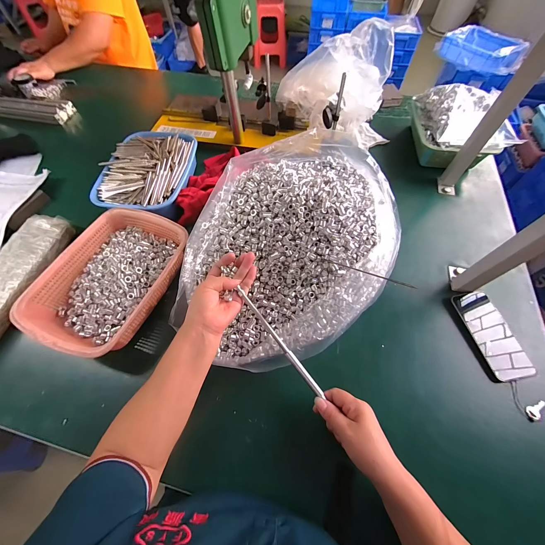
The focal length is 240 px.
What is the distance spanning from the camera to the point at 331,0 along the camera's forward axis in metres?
1.710

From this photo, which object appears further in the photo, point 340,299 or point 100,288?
point 100,288

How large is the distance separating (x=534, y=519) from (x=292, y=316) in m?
0.431

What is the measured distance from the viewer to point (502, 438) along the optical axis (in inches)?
14.67

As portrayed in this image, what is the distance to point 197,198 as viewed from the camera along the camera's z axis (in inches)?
21.23

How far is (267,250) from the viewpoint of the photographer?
47.2 cm

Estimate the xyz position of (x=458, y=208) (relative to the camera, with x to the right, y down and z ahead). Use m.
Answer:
(0.467, -0.161, 0.603)

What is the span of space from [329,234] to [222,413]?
36.3cm

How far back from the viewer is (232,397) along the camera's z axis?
410 millimetres

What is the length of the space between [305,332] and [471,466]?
0.315 m

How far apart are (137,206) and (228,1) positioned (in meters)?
0.447

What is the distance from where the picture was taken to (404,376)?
0.418m

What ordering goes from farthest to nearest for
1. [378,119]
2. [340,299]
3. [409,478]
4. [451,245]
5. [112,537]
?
[378,119]
[451,245]
[340,299]
[409,478]
[112,537]

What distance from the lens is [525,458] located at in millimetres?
363

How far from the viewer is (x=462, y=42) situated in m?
1.430

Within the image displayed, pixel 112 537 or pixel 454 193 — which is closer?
pixel 112 537

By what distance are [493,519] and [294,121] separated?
37.18 inches

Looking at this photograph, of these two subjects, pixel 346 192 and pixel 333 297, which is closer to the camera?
pixel 333 297

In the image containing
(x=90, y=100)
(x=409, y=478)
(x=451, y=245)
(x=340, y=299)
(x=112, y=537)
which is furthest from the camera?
(x=90, y=100)

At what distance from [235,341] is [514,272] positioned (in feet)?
1.957

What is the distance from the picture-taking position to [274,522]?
268mm

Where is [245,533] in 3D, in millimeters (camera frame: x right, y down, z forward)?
(-27, 264, 243)

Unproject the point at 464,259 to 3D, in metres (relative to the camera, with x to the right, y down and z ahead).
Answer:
(0.410, -0.028, 0.514)
